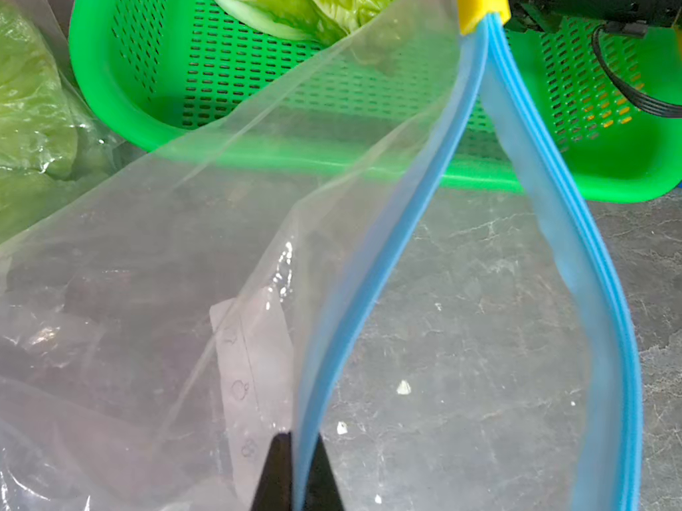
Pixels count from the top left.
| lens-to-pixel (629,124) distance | 32.2cm. |
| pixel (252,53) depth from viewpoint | 32.8cm. |
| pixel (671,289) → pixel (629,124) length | 14.6cm. |
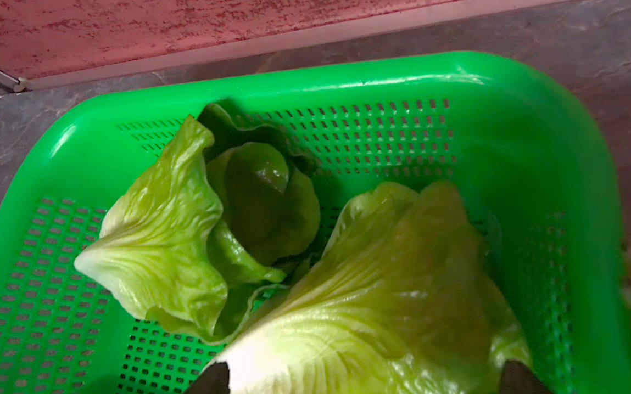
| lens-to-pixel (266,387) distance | 18.1cm. |
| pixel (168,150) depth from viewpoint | 23.0cm. |
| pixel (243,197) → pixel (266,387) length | 9.2cm. |
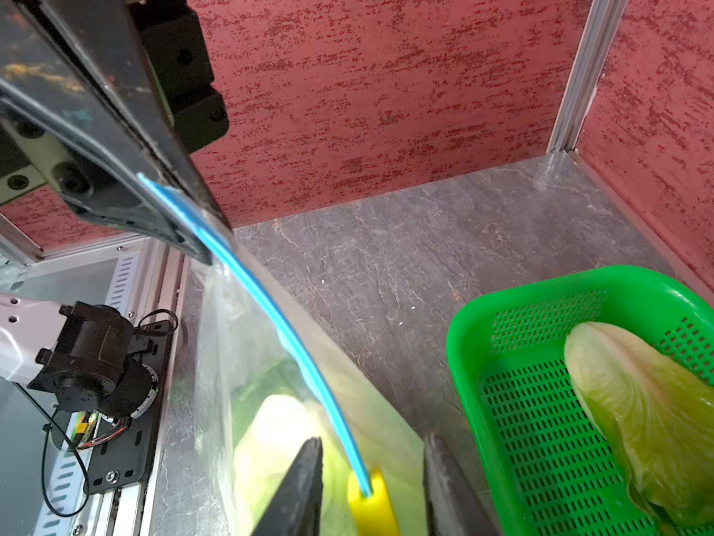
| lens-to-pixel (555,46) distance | 56.2cm. |
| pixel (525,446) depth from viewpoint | 38.0cm. |
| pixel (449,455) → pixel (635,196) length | 66.9cm. |
